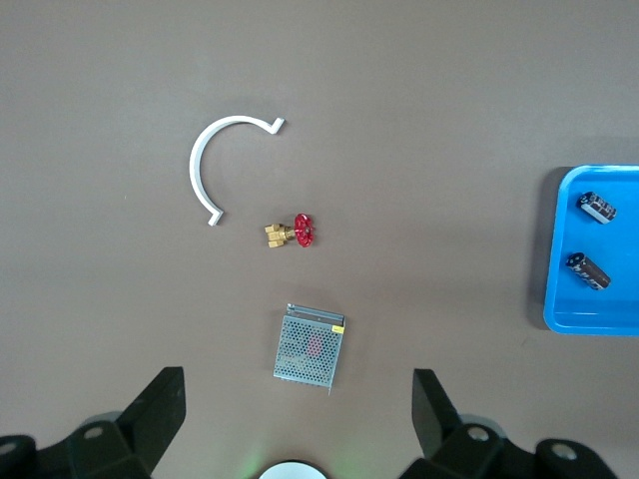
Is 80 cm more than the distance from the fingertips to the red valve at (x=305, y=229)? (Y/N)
Y.
